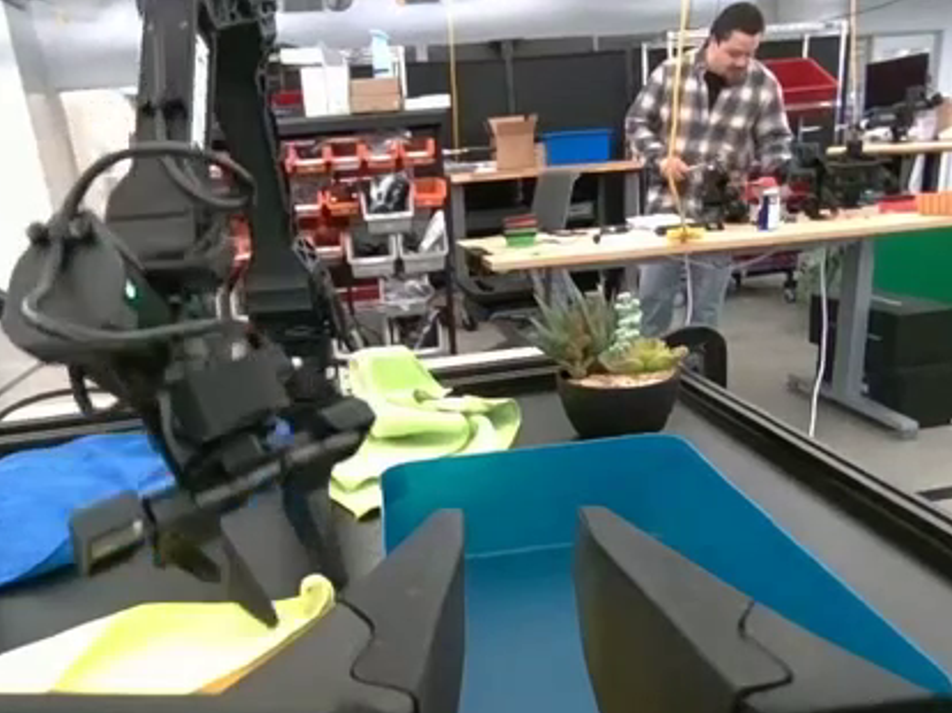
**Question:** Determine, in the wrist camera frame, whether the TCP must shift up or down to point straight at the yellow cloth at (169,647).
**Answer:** down

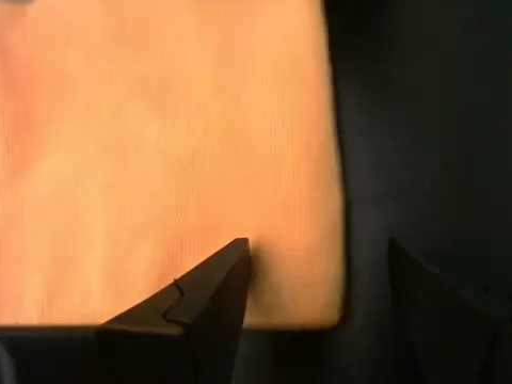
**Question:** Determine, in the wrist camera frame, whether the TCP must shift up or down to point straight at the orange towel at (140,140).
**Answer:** up

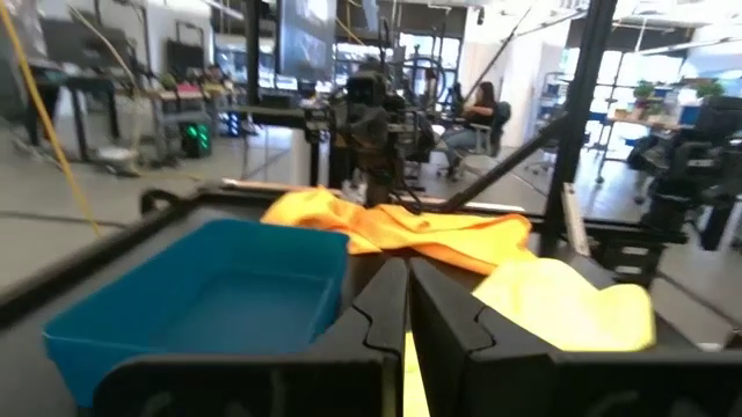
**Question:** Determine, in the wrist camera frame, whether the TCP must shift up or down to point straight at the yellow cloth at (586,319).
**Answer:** down

